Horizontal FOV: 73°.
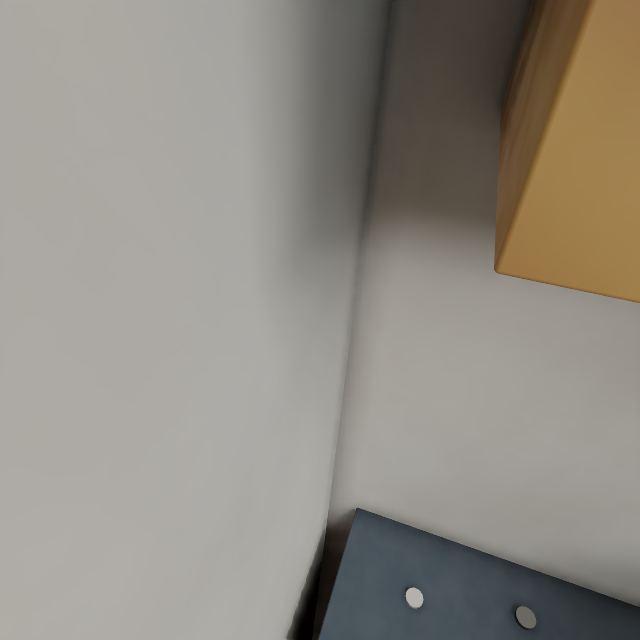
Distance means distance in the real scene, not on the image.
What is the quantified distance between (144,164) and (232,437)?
6.12 inches

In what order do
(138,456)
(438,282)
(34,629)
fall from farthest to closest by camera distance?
(438,282)
(138,456)
(34,629)

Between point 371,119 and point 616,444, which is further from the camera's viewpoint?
point 616,444

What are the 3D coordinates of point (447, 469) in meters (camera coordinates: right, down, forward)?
(0.185, 0.217, 0.622)

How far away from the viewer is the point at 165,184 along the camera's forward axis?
12.7cm

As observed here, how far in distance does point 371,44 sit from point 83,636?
14.17 inches

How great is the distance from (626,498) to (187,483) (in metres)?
0.587

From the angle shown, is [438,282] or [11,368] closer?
[11,368]

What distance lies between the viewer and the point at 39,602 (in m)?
0.119

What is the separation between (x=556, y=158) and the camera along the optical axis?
0.120 m

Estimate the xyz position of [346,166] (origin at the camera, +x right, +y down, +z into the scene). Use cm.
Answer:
(2.0, -11.5, 31.9)

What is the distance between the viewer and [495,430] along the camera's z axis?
54.8 centimetres

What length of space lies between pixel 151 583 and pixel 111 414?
0.099 meters

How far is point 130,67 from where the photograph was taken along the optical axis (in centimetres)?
10.4

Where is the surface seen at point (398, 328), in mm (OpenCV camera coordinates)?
(93, 10, 507)

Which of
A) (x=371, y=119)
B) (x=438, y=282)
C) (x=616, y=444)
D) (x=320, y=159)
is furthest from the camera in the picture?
(x=616, y=444)

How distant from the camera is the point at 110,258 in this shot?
113 mm

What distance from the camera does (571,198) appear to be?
0.407ft

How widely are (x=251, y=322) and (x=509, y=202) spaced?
128 mm

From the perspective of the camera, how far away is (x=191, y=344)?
16.4cm

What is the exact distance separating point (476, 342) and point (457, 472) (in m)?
0.239

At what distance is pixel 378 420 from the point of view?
2.005ft

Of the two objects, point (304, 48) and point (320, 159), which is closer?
point (304, 48)
